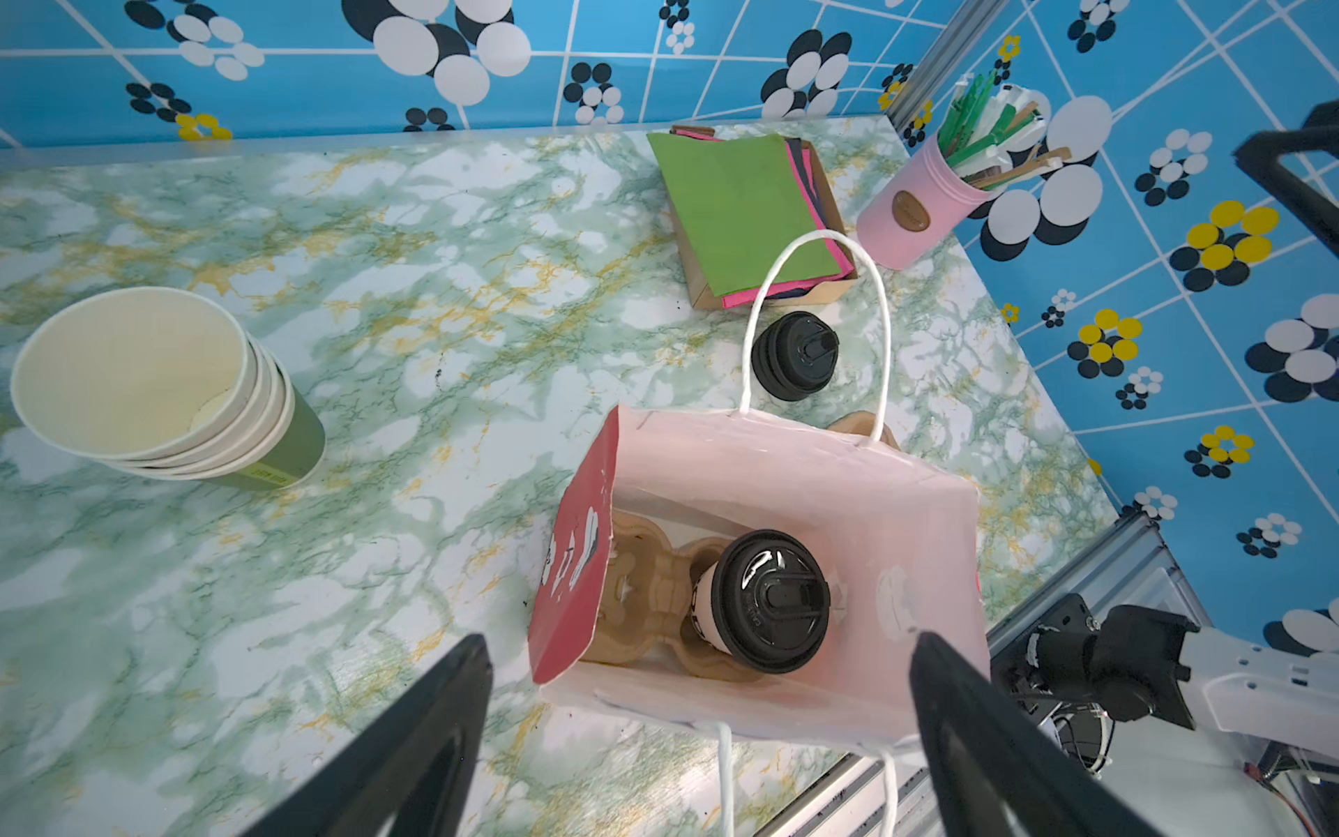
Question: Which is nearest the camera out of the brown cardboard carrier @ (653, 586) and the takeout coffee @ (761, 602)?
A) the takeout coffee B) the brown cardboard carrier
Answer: A

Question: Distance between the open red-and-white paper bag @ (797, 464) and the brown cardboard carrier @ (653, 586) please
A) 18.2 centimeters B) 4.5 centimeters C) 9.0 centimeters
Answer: A

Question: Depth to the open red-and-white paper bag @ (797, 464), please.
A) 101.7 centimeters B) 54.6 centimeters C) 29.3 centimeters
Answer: C

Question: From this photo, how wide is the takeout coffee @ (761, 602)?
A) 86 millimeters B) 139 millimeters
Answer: A

